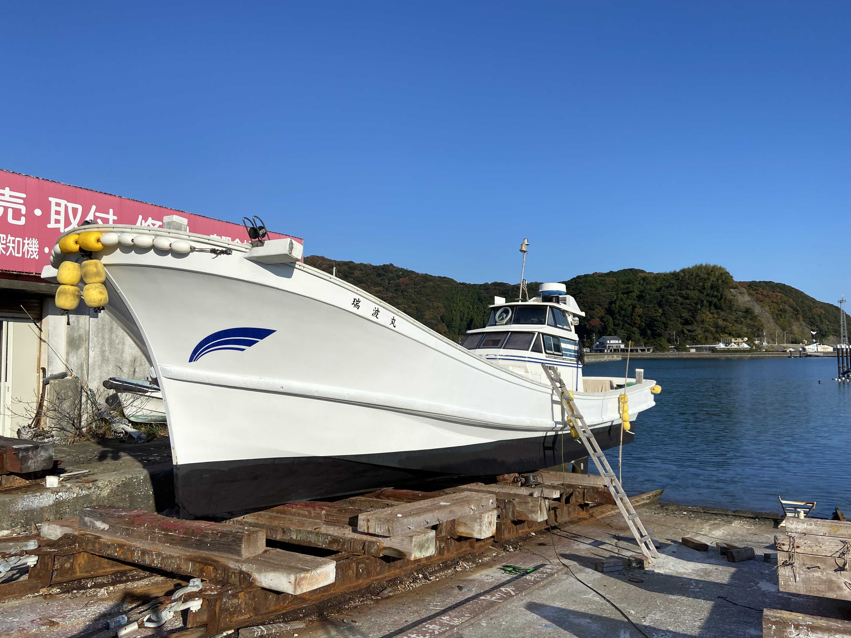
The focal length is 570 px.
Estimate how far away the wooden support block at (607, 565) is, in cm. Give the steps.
Opposite edges: (595, 567), (622, 564)
Physical size: about 28.5 cm
Apparent size = sqrt((622 - 595)^2 + (567 - 564)^2) = 27 px
Distance from the camera = focal length * physical size / apparent size = 570 * 28.5 / 27 = 601.7 cm
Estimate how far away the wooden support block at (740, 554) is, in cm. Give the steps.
Opposite edges: (726, 556), (755, 553)
Physical size: about 31.7 cm
Apparent size = sqrt((755 - 726)^2 + (556 - 553)^2) = 29 px
Distance from the camera = focal length * physical size / apparent size = 570 * 31.7 / 29 = 623.1 cm
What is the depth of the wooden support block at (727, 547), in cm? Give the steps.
Opposite edges: (716, 542), (739, 548)
Physical size: about 27.3 cm
Apparent size = sqrt((739 - 716)^2 + (548 - 542)^2) = 24 px
Distance from the camera = focal length * physical size / apparent size = 570 * 27.3 / 24 = 648.4 cm
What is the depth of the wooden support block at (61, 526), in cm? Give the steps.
Opposite edges: (39, 533), (78, 526)
Physical size: about 34.9 cm
Apparent size = sqrt((78 - 39)^2 + (533 - 526)^2) = 40 px
Distance from the camera = focal length * physical size / apparent size = 570 * 34.9 / 40 = 497.3 cm
